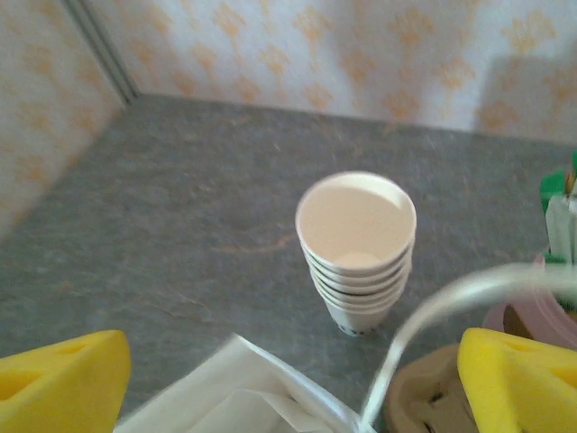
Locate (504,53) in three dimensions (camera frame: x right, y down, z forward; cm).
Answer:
(28.2, -21.2, 46.4)

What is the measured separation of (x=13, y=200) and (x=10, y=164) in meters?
0.063

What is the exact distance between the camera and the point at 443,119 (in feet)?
1.873

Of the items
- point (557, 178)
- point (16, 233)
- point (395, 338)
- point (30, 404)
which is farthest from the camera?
point (16, 233)

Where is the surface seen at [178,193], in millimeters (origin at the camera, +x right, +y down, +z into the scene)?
(-187, -33, 577)

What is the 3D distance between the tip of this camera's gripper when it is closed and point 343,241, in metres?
0.170

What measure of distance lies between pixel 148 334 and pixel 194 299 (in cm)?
6.9

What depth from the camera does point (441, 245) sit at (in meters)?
0.456

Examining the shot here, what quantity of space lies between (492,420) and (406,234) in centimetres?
17.8

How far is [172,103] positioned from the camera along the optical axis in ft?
2.409

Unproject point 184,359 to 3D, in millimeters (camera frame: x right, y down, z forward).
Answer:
(-128, 173, 415)

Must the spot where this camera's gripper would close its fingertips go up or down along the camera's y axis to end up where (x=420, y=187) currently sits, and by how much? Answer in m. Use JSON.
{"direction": "up", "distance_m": 0.074}

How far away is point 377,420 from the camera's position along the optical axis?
13.82 inches

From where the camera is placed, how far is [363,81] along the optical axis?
56.8 cm

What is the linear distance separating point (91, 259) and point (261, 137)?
337mm

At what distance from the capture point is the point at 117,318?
1.505 ft

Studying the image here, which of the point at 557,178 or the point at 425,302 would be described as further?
the point at 425,302

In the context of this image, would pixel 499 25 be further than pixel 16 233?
No

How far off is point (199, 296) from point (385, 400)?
0.867ft

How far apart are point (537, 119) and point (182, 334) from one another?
582 mm

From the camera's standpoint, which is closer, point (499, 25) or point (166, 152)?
point (499, 25)

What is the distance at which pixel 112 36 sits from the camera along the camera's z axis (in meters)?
0.682

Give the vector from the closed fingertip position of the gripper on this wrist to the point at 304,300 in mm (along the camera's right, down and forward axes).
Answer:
(15, 73, 345)

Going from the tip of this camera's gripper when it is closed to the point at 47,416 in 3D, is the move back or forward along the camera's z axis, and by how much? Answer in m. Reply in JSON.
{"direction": "back", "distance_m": 0.029}

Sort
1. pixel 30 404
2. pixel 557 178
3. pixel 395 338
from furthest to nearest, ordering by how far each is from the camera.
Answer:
pixel 395 338 > pixel 557 178 > pixel 30 404

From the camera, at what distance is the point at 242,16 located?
0.554m

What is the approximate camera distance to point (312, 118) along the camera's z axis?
64.2cm
